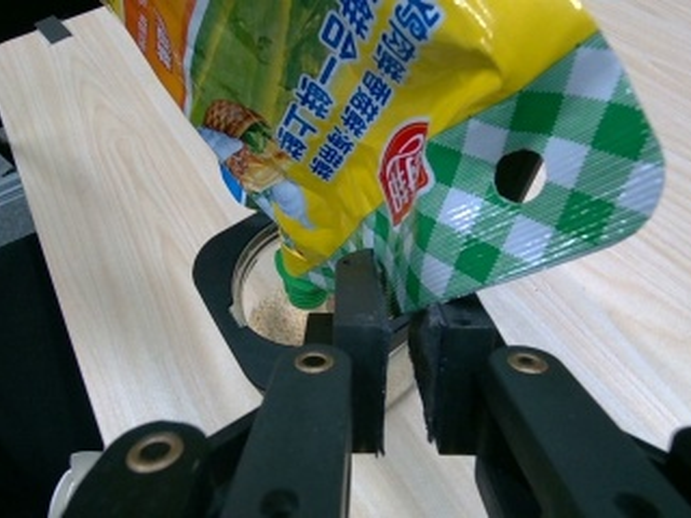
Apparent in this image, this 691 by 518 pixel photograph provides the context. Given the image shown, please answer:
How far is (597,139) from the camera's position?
6.0 cm

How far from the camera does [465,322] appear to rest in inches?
3.08

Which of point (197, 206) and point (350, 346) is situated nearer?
point (350, 346)

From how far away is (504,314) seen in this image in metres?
0.242

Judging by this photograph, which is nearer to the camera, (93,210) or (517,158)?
(517,158)

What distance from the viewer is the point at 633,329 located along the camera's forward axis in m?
0.231

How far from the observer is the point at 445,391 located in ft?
0.261

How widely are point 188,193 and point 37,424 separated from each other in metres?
0.198

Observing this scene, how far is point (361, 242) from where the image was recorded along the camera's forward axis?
0.128 meters

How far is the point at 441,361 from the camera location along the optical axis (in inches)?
3.09

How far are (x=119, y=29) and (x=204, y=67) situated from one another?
0.381 m

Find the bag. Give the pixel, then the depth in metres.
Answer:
(370, 119), 0.107 metres

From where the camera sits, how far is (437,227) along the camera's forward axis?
0.253 ft

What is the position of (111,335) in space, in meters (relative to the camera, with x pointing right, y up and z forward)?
(-0.127, -0.042, 0.256)

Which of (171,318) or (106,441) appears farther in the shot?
(171,318)

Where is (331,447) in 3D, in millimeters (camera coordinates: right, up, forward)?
(-2, -22, 55)

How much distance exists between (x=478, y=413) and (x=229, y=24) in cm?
10.7

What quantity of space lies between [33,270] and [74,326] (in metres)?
0.166
